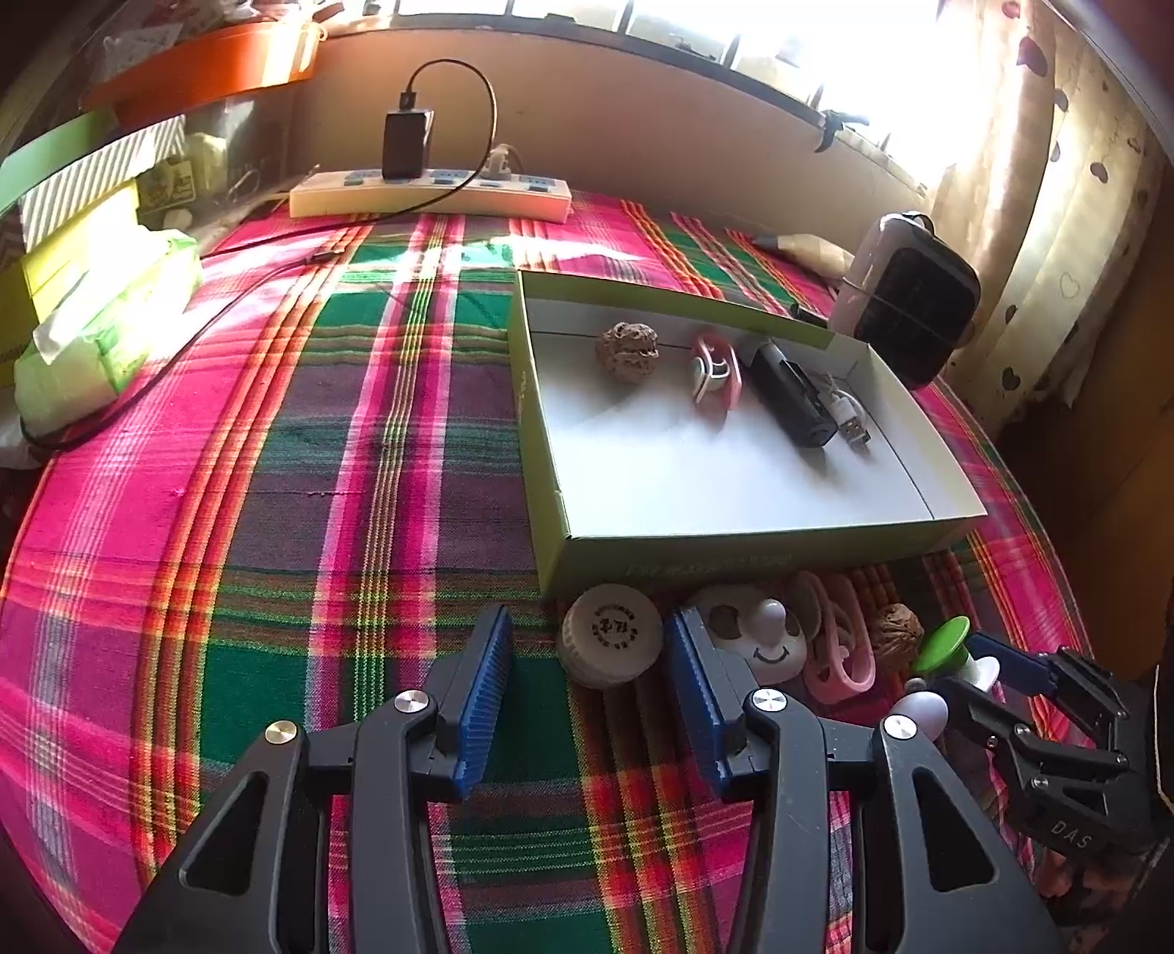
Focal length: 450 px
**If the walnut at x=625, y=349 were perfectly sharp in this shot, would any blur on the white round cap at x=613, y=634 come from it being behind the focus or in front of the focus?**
In front of the focus.

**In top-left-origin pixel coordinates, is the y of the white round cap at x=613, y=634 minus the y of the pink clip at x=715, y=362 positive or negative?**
Positive.

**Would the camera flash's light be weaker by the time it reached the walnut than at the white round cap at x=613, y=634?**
Yes.

